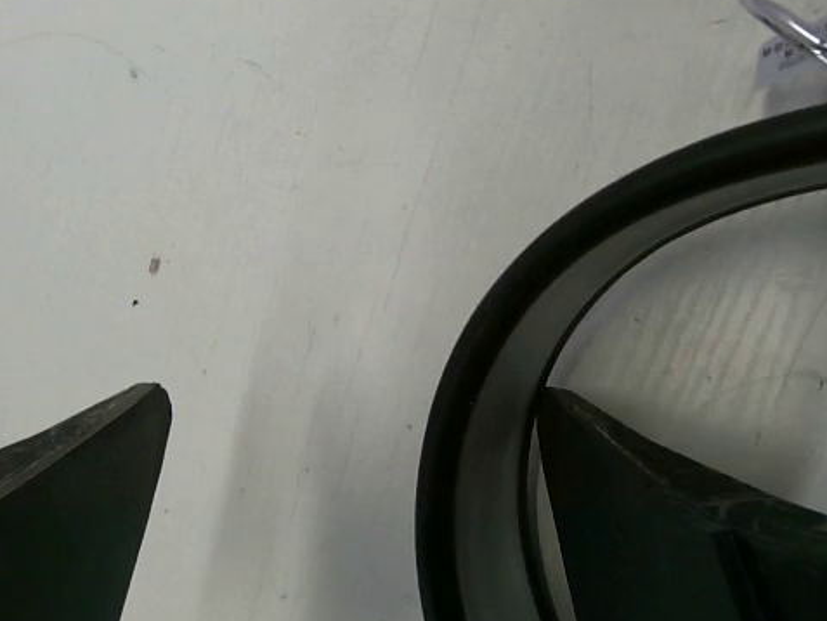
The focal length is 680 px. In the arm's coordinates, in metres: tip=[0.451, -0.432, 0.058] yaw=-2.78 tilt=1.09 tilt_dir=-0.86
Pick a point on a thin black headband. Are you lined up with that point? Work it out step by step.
Thin black headband: pixel (477, 460)
Spot straight below the gripper: (424, 403)
Offset right in the picture ≈ 0.028 m
Offset up in the picture ≈ -0.011 m
Picture right, in the arm's axes = (cos(yaw), sin(yaw)) = (cos(-2.78), sin(-2.78)) = (-0.935, -0.354)
Picture up, in the arm's axes = (-sin(yaw), cos(yaw)) = (0.354, -0.935)
Move = offset right × picture right + offset up × picture up = 0.028 × (-0.935, -0.354) + (-0.011) × (0.354, -0.935) = (-0.030, 0.000) m
Goal = tip + move = (0.451, -0.432) + (-0.030, 0.000) = (0.421, -0.432) m
Length of the move = √((-0.030)² + 0.000²) = 0.030 m
Lined up (within 0.02 m)? 0.030 ≥ 0.02, so no
